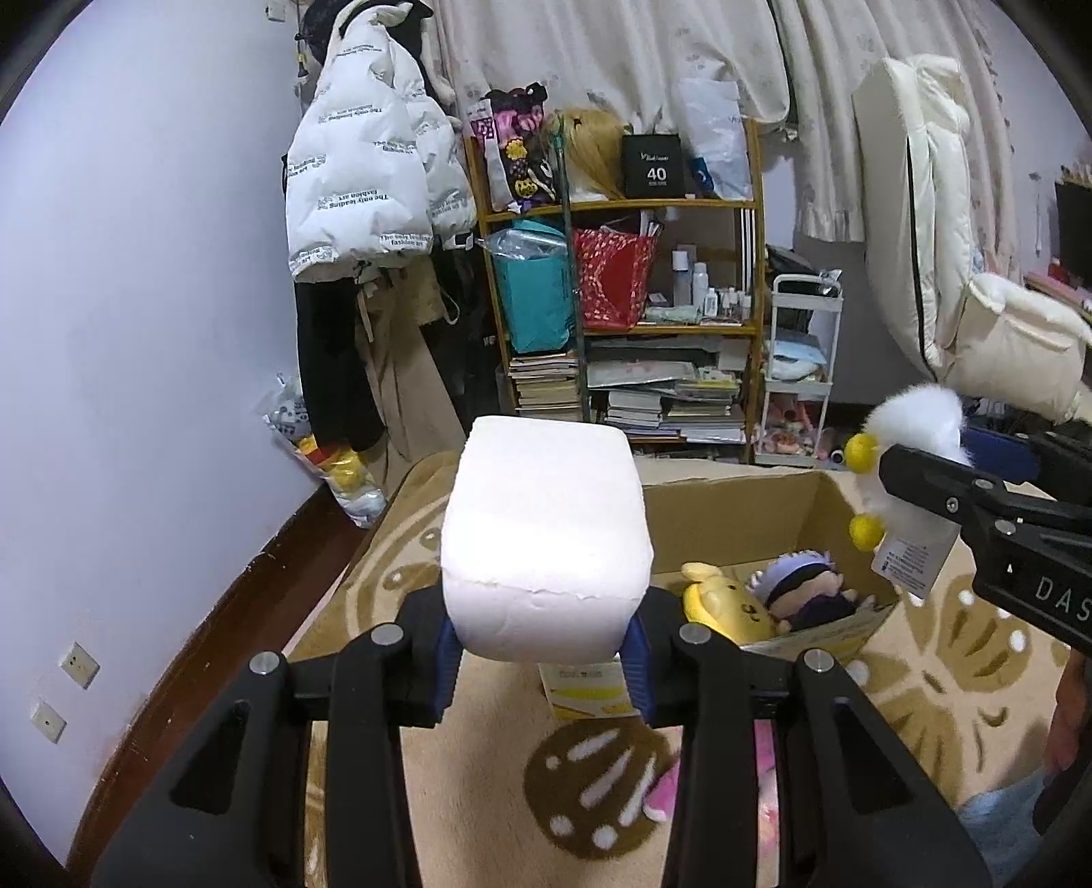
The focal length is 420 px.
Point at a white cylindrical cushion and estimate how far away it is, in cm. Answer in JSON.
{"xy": [544, 537], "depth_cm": 8.4}
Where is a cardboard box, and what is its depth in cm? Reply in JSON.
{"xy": [741, 522], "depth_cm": 33.3}
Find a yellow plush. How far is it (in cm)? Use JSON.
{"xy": [718, 602], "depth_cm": 27.4}
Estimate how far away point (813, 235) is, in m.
0.88
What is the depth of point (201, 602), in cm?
77.5
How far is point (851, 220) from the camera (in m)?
0.77
